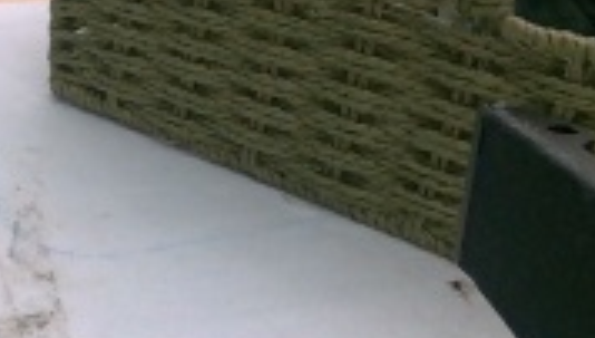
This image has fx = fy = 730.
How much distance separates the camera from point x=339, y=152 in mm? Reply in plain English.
From the viewpoint of this photo, point x=339, y=152 is 232 mm away.
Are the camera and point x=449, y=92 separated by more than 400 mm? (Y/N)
N
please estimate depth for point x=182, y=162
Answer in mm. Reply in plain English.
Point x=182, y=162 lies at roughly 247 mm from the camera.
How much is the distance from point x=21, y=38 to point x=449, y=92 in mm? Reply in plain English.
In the real scene, point x=21, y=38 and point x=449, y=92 are separated by 199 mm, point to point.
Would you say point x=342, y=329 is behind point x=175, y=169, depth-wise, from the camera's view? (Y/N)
N
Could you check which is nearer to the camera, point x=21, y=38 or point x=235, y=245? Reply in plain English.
Between point x=21, y=38 and point x=235, y=245, the one closer to the camera is point x=235, y=245.
